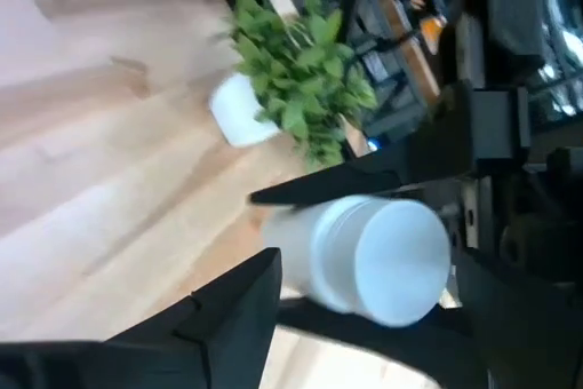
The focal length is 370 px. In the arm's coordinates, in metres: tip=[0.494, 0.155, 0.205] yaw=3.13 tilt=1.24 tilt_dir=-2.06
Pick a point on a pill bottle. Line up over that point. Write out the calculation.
Pill bottle: pixel (362, 257)
Where the gripper would land: (377, 266)
Error right in the image ~ -0.007 m
Error up in the image ~ 0.001 m
Image right, in the arm's axes = (cos(yaw), sin(yaw)) = (cos(3.13), sin(3.13)) = (-1.000, 0.012)
Image up, in the arm's axes = (-sin(yaw), cos(yaw)) = (-0.012, -1.000)
Move = error right * image right + error up * image up = -0.007 * (-1.000, 0.012) + 0.001 * (-0.012, -1.000) = (0.007, -0.001) m
Target = tip + move = (0.494, 0.155) + (0.007, -0.001) = (0.501, 0.154) m
Distance to move = sqrt(0.007**2 + (-0.001)**2) = 0.007 m
Lined up already (within 0.02 m)? 0.007 < 0.02, so yes
